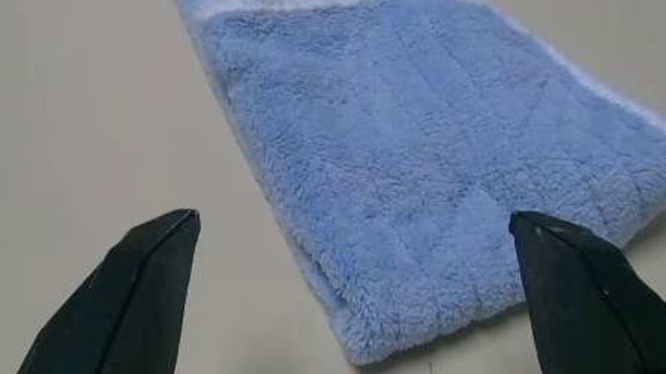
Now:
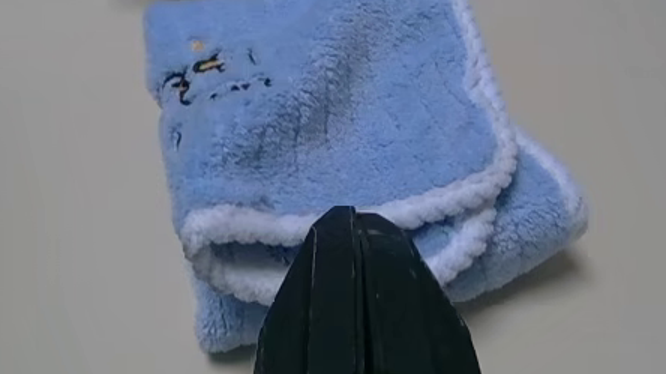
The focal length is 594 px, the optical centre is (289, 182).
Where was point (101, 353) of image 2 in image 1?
[61, 83]
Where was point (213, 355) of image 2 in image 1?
moved
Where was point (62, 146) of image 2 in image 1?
out of view
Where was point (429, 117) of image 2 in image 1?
moved
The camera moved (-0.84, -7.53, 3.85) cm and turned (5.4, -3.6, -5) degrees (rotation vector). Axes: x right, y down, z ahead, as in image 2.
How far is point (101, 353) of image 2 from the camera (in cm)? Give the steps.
In image 1: (61, 83)
Lens distortion: small
Without the rotation = (61, 83) rotated by (-5.4, 3.6, 5) degrees = (112, 124)
Shift in y = 124 - 353 = -229 px
Pixels from centre = 124 - 182 = -58 px
Depth = (focal length * move down - pixels from centre * move ahead) / shift = (594 * (-7.53) - (-58) * 3.85) / (-229) = (-4472.82 - (-223.3)) / (-229) = -4249.52 / (-229) = 18.6 cm
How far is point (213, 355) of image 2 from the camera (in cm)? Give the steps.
In image 1: it moved, so can't triangulate
Depth: about 18.7 cm
